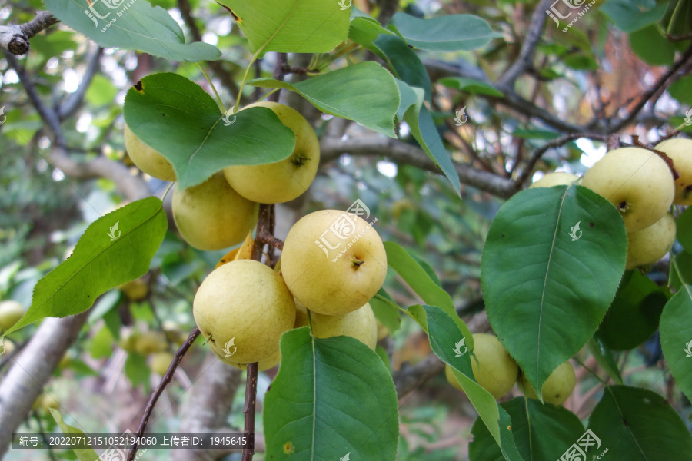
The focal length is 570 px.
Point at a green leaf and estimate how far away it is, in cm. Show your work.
Position in the image: (550, 273)
Opposite edges: (529, 381), (572, 186)
Size in the image = √((572 - 529)² + (381 - 186)²) = 200 px
True size ≈ 10.0 cm
Depth = focal length × true size / size in the image = 570 × 10.0 / 200 = 28.5 cm
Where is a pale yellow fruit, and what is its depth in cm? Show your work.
Position in the image: (333, 262)
Opposite edges: (294, 225), (371, 296)
Size in the image = √((371 - 294)² + (296 - 225)²) = 105 px
True size ≈ 4.7 cm
Depth = focal length × true size / size in the image = 570 × 4.7 / 105 = 25.5 cm
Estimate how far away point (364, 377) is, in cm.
25.0
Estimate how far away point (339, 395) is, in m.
0.25
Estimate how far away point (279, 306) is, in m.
0.26
